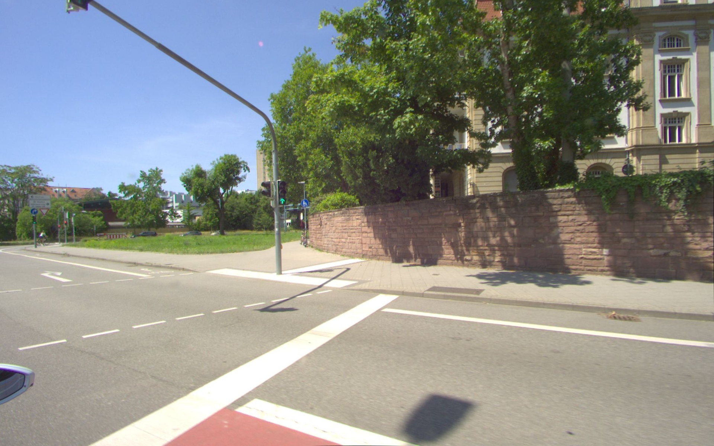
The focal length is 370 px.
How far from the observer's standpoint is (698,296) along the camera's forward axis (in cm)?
733

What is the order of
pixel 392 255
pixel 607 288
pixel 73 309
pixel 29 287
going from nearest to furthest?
pixel 73 309 < pixel 607 288 < pixel 29 287 < pixel 392 255

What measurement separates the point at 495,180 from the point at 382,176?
656 inches

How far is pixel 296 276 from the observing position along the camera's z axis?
12.2 m

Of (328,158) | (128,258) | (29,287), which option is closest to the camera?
(29,287)

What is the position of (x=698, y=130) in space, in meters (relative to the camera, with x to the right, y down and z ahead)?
(23.84, -6.66, 25.52)

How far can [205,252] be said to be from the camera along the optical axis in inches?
852

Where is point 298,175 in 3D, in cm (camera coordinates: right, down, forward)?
(-569, -504, 3543)

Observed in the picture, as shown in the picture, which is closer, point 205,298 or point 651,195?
point 205,298

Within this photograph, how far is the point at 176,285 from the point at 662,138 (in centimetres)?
3182

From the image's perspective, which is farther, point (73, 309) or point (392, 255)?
point (392, 255)

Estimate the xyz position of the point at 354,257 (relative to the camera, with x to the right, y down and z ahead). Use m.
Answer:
(-0.11, 1.26, 17.35)

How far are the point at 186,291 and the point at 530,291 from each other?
8515 millimetres

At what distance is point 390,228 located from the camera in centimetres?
1512

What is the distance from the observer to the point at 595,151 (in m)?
9.08

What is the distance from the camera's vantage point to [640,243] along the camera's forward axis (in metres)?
9.30

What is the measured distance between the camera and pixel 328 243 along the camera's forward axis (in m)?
20.2

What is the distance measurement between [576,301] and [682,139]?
27906 millimetres

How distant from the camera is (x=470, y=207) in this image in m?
12.1

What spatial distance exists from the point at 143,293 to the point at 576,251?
1164 centimetres

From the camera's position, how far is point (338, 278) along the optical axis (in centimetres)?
1135

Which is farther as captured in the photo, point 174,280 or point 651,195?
point 174,280

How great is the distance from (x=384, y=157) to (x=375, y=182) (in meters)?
1.14
